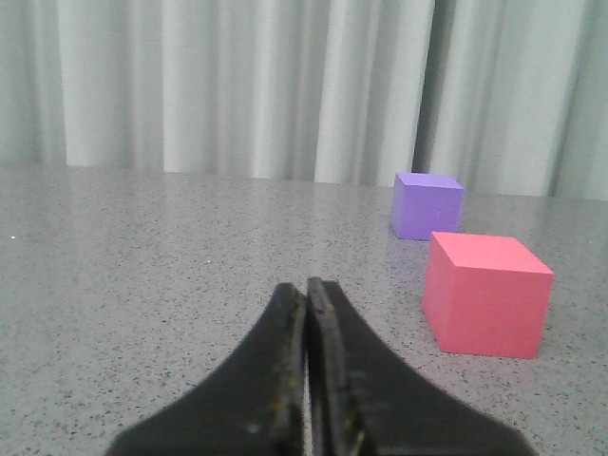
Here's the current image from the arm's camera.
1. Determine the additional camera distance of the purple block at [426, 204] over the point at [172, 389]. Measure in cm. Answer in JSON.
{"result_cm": 22.9}
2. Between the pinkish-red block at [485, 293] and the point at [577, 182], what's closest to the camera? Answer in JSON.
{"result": "pinkish-red block at [485, 293]"}
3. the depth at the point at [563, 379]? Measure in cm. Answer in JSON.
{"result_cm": 27.9}
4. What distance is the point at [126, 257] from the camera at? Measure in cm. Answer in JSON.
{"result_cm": 40.1}
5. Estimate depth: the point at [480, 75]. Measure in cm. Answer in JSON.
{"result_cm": 69.6}
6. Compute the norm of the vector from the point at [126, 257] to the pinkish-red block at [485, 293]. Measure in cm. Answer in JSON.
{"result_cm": 28.7}
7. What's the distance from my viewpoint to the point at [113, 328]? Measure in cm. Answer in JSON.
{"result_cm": 30.0}
